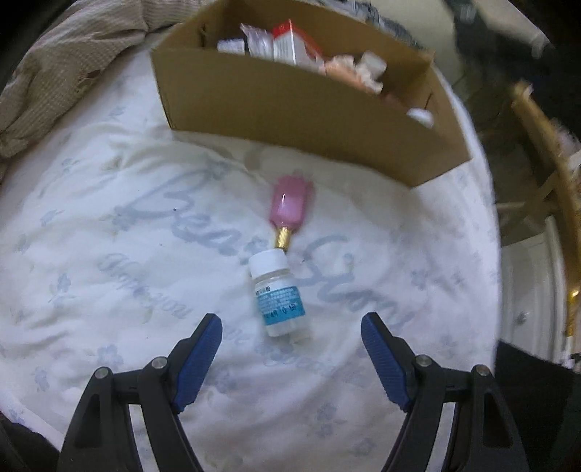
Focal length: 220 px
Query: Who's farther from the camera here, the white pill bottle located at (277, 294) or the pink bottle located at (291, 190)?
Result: the pink bottle
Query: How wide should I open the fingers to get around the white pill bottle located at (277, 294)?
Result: 26 mm
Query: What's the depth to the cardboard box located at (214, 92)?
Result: 127 mm
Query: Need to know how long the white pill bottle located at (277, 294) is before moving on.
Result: 54 mm
